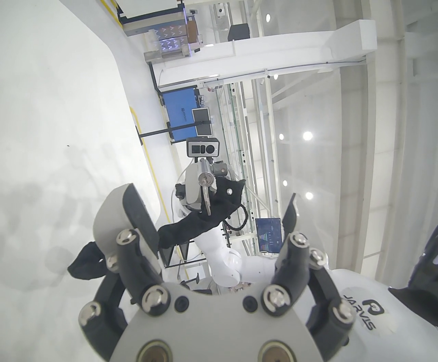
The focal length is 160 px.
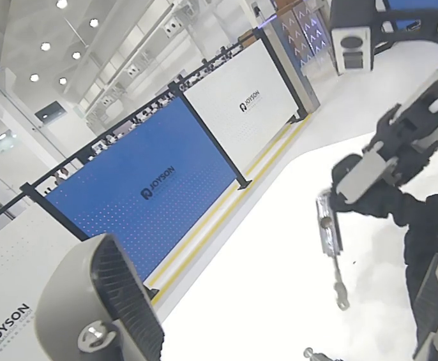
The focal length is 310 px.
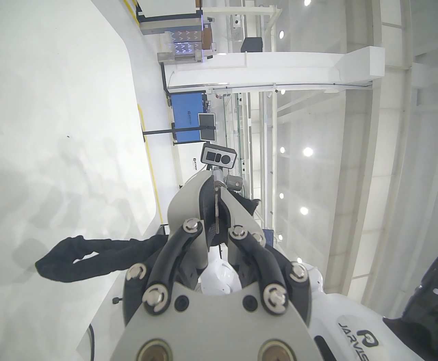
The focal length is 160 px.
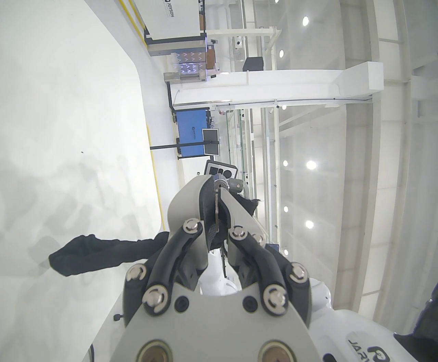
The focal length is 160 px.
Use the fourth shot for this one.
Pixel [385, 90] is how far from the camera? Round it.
11 feet
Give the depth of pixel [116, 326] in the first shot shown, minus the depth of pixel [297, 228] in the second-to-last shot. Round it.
-16 feet
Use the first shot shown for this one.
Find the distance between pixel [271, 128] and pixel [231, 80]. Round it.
6 feet
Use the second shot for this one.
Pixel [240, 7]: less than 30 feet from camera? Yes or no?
yes
